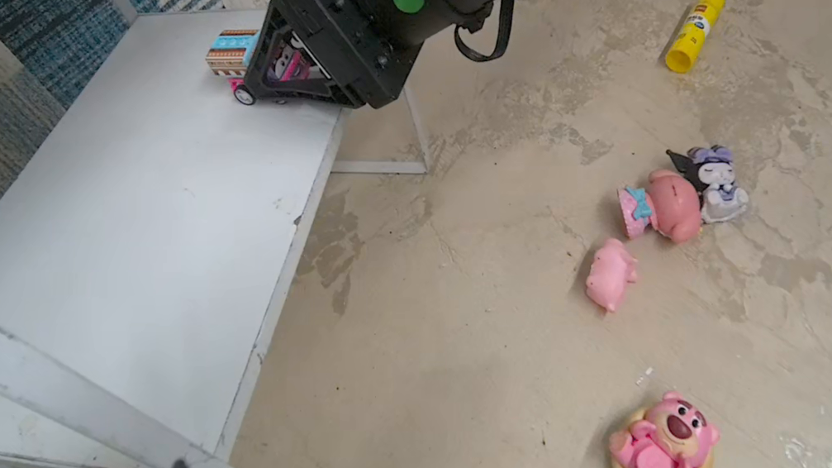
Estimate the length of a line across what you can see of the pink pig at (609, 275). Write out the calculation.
Actual span ≈ 4.3 cm
Edges: (592, 302), (626, 249)
Span in pixels = √((626 - 592)² + (302 - 249)²) = 63 px
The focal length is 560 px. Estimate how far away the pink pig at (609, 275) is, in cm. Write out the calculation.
Distance from the camera = focal length × actual span / span in pixels = 560 × 4.3 / 63 = 38.2 cm
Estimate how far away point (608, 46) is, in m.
0.569
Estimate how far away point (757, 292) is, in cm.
39.4
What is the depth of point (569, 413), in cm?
36.6
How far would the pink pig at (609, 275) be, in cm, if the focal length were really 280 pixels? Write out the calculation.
Distance from the camera = focal length × actual span / span in pixels = 280 × 4.3 / 63 = 19.1 cm
